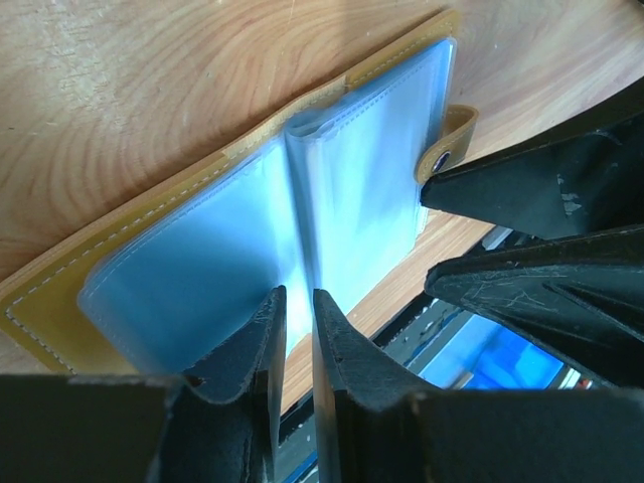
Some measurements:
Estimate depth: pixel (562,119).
352 millimetres
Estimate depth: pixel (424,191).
177 millimetres
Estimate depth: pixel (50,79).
71 millimetres
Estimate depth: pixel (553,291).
135 millimetres
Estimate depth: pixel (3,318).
82 millimetres
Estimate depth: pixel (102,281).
92 millimetres
